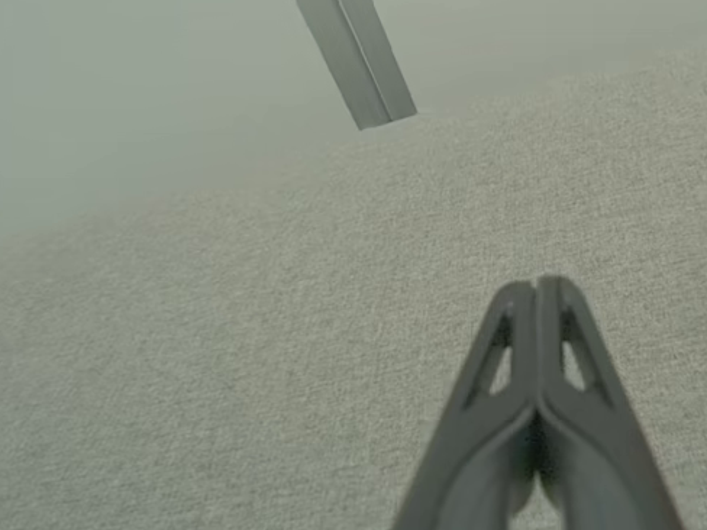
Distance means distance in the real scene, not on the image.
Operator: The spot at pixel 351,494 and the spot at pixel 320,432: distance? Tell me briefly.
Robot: Approximately 31 mm.
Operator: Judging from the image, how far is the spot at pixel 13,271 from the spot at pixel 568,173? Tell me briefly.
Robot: Roughly 358 mm in a straight line.
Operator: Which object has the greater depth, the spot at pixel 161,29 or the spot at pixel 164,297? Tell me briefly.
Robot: Probably the spot at pixel 161,29.
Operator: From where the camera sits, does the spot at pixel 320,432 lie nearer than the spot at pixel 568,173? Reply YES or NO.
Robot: YES
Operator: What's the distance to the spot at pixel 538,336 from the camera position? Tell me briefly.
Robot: Maybe 87 mm.
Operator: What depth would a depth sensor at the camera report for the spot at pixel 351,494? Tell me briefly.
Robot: Looks like 229 mm.
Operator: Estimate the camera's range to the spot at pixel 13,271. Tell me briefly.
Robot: I'd say 497 mm.
